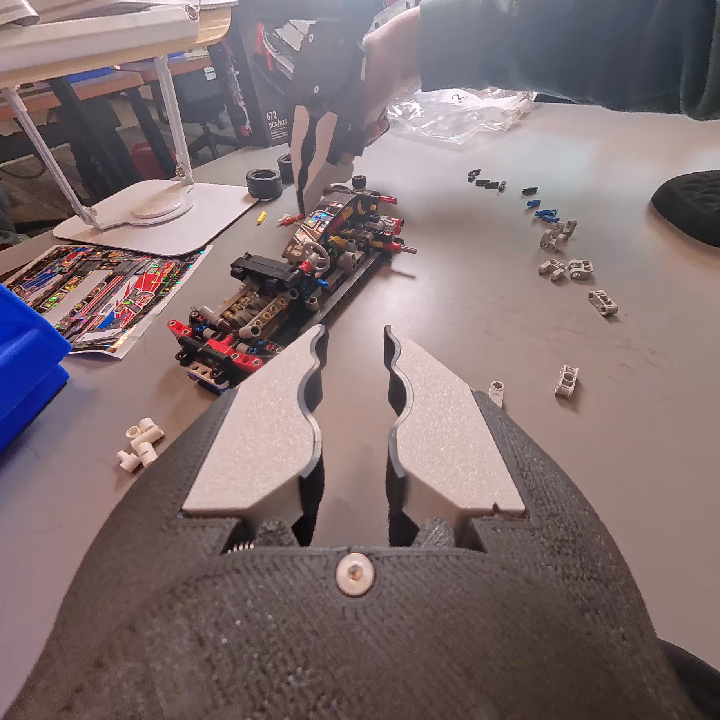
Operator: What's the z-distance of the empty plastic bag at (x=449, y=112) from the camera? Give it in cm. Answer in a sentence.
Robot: The distance from the camera to the empty plastic bag at (x=449, y=112) is 51.8 centimeters.
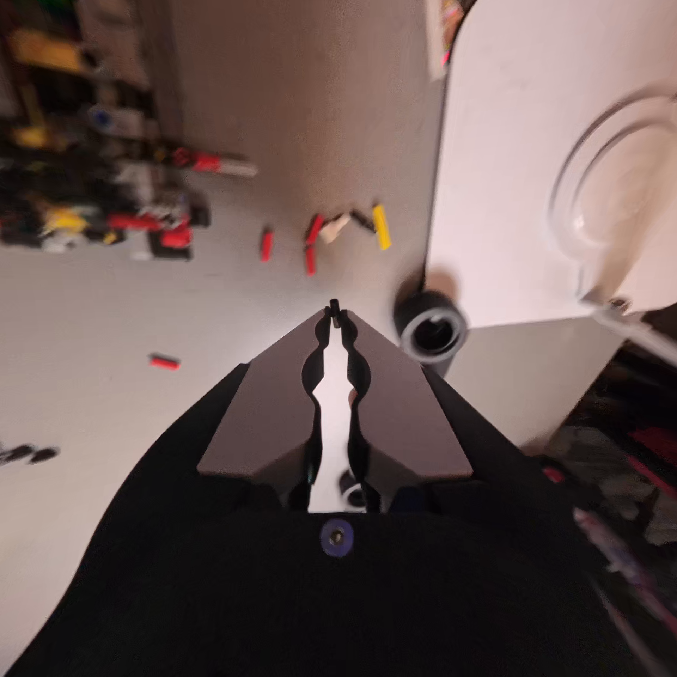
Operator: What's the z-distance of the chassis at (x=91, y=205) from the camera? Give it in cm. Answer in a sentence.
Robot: The distance from the camera to the chassis at (x=91, y=205) is 9.1 centimeters.
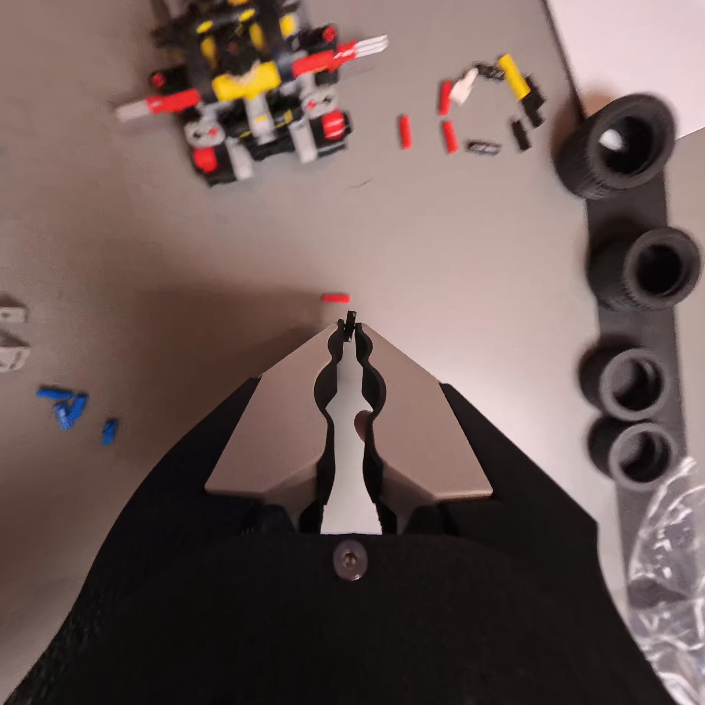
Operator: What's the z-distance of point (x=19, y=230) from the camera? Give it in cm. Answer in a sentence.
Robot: The distance from the camera to point (x=19, y=230) is 16.4 centimeters.
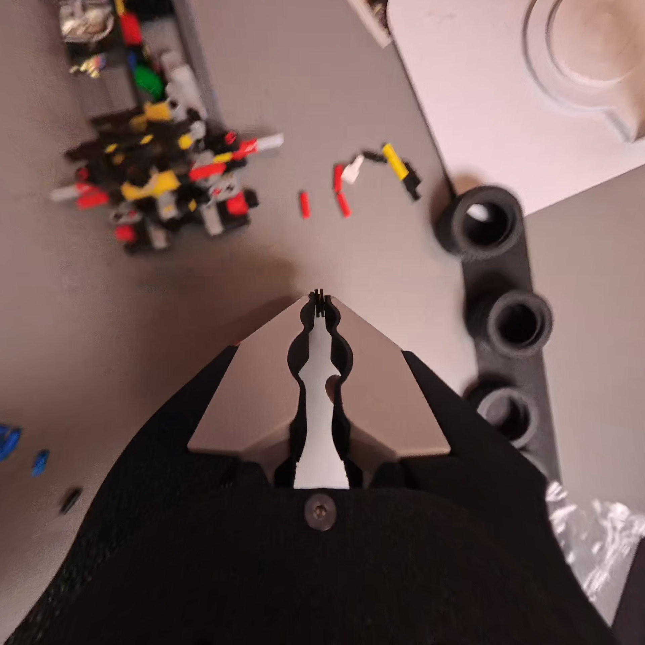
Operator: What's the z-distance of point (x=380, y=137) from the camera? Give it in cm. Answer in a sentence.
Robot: The distance from the camera to point (x=380, y=137) is 17.5 centimeters.
